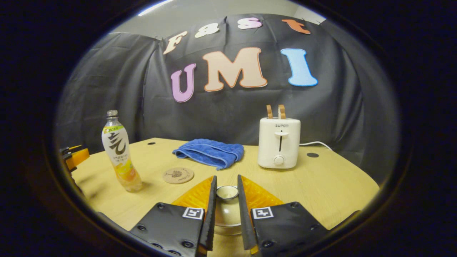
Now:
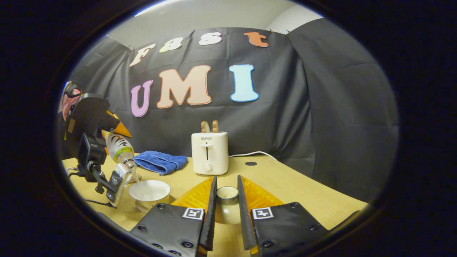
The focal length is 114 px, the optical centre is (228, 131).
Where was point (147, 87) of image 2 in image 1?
[190, 71]
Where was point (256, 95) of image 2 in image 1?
[315, 81]
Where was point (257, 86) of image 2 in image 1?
[314, 71]
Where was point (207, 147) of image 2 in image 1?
[281, 136]
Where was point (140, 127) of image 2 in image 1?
[185, 113]
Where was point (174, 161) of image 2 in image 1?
[232, 151]
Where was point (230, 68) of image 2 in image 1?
[282, 51]
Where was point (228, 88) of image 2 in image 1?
[284, 71]
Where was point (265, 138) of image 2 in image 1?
[325, 127]
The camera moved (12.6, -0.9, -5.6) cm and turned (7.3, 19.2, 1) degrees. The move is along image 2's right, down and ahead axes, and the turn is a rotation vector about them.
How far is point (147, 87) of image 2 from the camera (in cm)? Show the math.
Match in image 1: (190, 71)
Lens distortion: too large to triangulate
Estimated depth ≈ 67.6 cm
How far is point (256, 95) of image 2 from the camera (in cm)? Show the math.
Match in image 1: (315, 81)
Lens distortion: too large to triangulate
Estimated depth ≈ 69.3 cm
